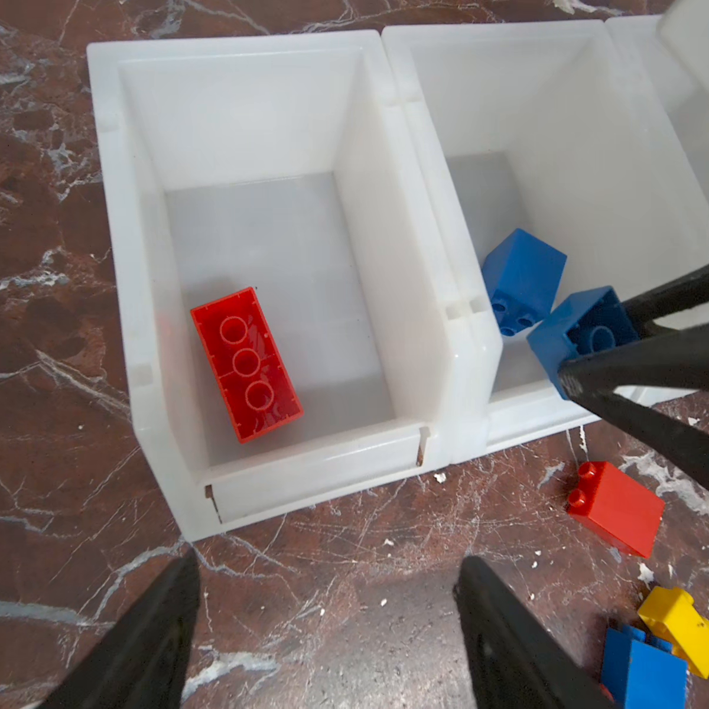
1. Which is horizontally closer to the image's left edge, the long red lego at x=244, y=360 or the yellow lego at x=666, y=611?
The long red lego.
2. After exchanging the two side halves of this picture, would the left half contain the yellow lego at x=666, y=611?
Yes.
3. After turning this image 90 degrees to the left, is the blue brick at x=524, y=264 in the bottom or top half?
Top.
4. Would moving the blue brick at x=524, y=264 leftward in the camera view bring it horizontally closer to the long red lego at x=244, y=360?
Yes.
5. In image coordinates where y increases downward, which object has the bigger y value: the blue brick at x=524, y=264 or the yellow lego at x=666, y=611?
The yellow lego.
